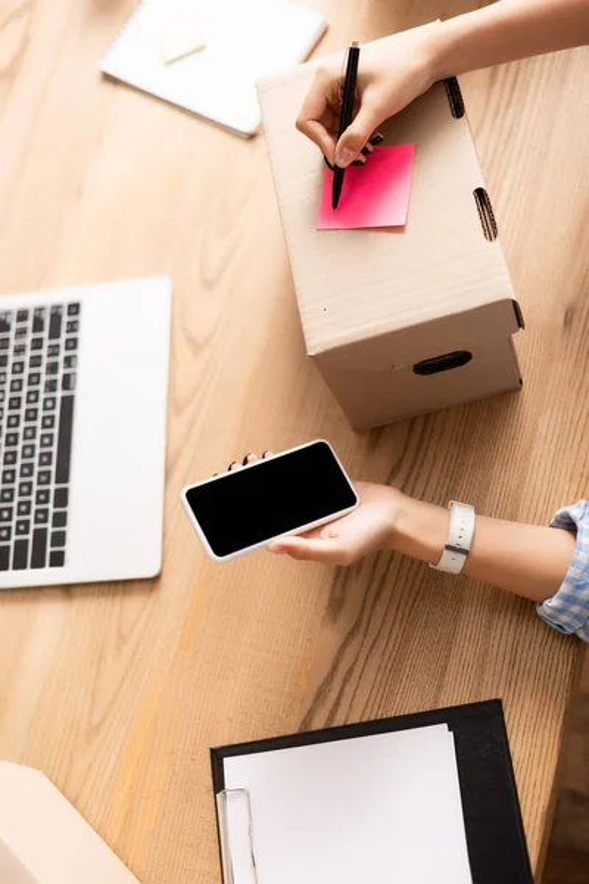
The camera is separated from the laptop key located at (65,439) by 1.37 m.
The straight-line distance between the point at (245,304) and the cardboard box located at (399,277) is 0.31 m.
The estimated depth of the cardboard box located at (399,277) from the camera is 1.13 m.
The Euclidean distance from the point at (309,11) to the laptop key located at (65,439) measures 0.54 m.
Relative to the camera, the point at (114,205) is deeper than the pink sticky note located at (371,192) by 0.31 m.
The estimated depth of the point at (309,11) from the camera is 1.48 m.
